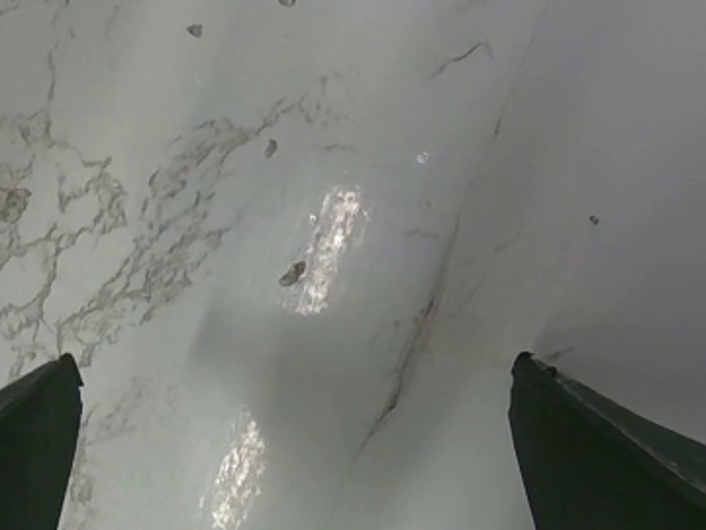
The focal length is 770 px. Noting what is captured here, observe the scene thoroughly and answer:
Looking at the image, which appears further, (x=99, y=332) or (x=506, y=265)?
(x=99, y=332)

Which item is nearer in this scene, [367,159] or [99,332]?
[367,159]

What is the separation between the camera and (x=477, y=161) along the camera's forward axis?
0.510 feet

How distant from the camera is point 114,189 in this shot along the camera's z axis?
18.0cm

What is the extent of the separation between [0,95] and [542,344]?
5.65 inches

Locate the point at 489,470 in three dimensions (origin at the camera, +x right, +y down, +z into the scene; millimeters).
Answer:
(28, 42, 158)

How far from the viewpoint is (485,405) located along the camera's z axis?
158mm

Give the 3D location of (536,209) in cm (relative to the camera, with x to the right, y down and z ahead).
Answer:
(3.6, -1.1, 15.3)

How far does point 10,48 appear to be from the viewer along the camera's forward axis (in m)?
0.19

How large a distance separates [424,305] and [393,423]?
0.03 meters

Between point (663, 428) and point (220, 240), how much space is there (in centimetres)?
10.1

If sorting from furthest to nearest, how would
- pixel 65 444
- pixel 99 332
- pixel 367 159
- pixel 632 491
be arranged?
1. pixel 99 332
2. pixel 367 159
3. pixel 65 444
4. pixel 632 491

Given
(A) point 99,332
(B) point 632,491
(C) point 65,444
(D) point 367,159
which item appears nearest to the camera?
(B) point 632,491

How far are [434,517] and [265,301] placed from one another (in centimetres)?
5.9

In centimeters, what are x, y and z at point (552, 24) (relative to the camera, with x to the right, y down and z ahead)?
(3.8, -4.6, 15.0)

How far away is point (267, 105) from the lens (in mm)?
168

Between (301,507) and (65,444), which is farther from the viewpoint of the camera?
(301,507)

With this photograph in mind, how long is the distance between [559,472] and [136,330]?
0.10 m

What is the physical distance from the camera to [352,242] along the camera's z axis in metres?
0.16

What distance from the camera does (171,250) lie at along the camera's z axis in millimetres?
177

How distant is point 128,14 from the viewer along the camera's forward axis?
0.580ft

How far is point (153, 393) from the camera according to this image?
18.0 centimetres

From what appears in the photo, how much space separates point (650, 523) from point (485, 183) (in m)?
0.08
